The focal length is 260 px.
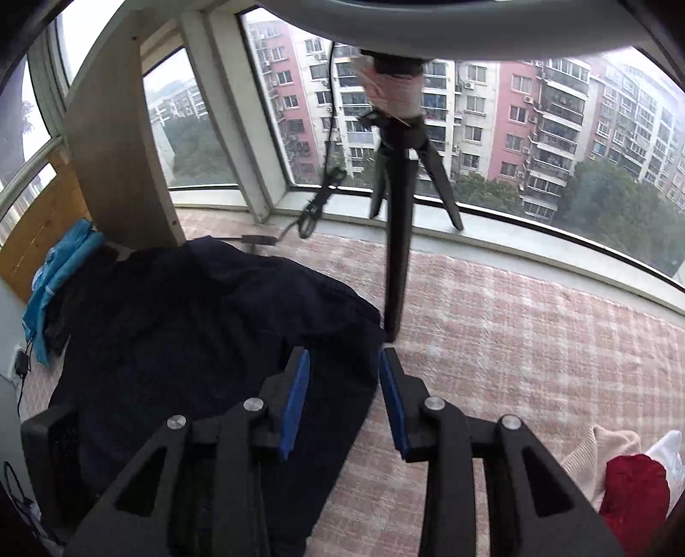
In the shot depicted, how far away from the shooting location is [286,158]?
0.375 metres

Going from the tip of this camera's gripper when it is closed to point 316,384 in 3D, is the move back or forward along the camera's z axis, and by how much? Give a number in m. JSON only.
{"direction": "forward", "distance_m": 0.077}

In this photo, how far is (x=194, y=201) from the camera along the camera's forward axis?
1.381 feet

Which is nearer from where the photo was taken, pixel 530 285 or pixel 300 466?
pixel 300 466

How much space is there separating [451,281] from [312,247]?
17.0 centimetres

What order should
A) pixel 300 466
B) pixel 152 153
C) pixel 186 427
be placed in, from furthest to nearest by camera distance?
pixel 152 153 → pixel 300 466 → pixel 186 427

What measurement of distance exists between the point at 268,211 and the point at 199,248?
120 millimetres

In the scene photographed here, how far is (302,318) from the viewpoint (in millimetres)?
238

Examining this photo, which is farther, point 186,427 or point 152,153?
point 152,153

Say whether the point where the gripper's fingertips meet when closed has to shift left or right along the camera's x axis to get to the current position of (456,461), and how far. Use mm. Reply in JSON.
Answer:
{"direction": "right", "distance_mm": 27}

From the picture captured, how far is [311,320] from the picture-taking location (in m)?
0.235

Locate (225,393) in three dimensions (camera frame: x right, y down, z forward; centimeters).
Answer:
(-11.1, 10.1, 21.4)

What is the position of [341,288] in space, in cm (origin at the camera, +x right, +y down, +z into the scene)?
(-0.2, 0.3, 24.3)

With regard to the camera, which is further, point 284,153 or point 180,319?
point 284,153

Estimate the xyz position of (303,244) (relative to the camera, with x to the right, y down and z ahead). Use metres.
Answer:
(-0.051, -0.052, 0.331)

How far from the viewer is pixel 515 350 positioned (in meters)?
0.207

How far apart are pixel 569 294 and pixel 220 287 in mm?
403

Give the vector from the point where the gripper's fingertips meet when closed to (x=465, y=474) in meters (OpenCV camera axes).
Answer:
(0.028, 0.009, -0.083)

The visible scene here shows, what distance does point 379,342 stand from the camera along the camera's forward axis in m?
0.216

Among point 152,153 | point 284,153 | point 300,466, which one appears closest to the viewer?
point 300,466

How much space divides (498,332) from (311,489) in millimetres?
215

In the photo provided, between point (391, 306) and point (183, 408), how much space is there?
0.225 m

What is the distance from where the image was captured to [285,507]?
0.140 meters

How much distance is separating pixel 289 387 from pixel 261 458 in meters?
0.029

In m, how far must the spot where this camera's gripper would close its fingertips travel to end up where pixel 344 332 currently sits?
0.092

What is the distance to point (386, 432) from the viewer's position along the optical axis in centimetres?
18.8

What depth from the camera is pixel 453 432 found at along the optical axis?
0.200 feet
